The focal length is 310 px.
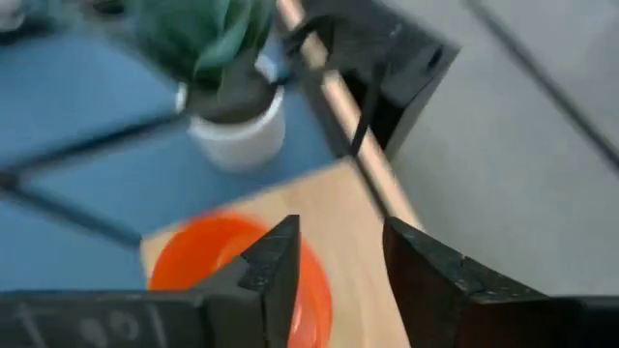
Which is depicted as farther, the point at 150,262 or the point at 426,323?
the point at 150,262

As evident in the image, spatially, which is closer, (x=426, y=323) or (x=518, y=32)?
(x=426, y=323)

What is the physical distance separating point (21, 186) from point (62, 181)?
1.57 inches

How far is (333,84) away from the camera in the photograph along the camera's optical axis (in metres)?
0.367

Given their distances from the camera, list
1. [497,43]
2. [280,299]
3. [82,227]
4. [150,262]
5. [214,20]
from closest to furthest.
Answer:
[280,299], [214,20], [150,262], [82,227], [497,43]

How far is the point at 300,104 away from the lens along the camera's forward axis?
0.367 metres

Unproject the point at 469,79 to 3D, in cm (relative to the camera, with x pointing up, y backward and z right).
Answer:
(45.9, -148.3, 76.0)

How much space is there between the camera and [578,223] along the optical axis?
123.9cm

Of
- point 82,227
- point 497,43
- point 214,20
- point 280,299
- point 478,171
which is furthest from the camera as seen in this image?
point 497,43

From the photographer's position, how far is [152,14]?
20.2 cm

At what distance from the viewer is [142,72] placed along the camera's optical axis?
1.257 feet

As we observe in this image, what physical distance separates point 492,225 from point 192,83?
127.5 cm

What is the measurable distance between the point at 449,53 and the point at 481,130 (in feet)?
2.463

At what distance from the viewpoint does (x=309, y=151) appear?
0.346 metres

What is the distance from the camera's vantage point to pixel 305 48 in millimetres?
378

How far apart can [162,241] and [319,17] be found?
307mm

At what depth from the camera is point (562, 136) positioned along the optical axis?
140.0 cm

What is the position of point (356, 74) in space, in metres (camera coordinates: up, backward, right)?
(0.232, -0.716, 0.105)

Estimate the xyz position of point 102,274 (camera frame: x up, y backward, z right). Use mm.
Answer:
(-92, -291, -196)

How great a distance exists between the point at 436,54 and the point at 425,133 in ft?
2.024

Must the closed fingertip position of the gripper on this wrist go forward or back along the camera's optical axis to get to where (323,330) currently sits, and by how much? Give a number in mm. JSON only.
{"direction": "forward", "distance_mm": 72}

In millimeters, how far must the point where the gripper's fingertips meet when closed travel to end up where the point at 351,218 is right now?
168

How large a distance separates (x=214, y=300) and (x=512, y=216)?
4.727 feet

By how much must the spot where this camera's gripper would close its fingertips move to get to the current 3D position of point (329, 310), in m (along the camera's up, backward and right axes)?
(-0.062, -0.078, 0.001)

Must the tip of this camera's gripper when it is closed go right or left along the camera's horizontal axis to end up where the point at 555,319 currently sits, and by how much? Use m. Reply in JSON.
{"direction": "right", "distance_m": 0.020}

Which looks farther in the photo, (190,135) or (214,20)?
(190,135)

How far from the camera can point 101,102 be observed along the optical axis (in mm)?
364
